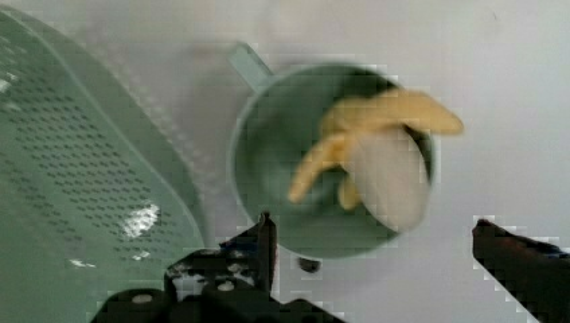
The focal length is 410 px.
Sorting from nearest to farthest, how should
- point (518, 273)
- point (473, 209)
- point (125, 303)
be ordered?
point (125, 303) < point (518, 273) < point (473, 209)

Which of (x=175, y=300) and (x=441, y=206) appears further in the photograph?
(x=441, y=206)

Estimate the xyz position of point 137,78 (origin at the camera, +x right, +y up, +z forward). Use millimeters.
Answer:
(-123, 62, 331)

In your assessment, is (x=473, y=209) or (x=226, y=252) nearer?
(x=226, y=252)

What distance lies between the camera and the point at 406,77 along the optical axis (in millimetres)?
324

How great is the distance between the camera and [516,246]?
0.138 meters

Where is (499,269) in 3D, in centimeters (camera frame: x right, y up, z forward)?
(7.5, -4.1, 14.9)

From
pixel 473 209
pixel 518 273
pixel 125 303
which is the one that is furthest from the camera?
pixel 473 209

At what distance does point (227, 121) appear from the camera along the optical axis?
322mm

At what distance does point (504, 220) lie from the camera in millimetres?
306

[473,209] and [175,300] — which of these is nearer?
[175,300]

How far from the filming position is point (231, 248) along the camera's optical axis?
126 mm

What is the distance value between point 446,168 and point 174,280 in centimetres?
25.6

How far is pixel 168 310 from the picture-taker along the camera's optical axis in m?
0.093

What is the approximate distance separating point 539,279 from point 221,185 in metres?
0.233

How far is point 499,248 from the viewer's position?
148mm

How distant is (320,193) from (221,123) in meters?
0.094

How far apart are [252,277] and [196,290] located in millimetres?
14

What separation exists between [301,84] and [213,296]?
0.229 meters

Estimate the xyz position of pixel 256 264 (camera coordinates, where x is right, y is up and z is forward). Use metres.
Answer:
(-0.010, -0.030, 0.115)

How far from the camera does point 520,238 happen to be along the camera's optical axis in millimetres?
140

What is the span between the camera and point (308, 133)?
0.316 metres
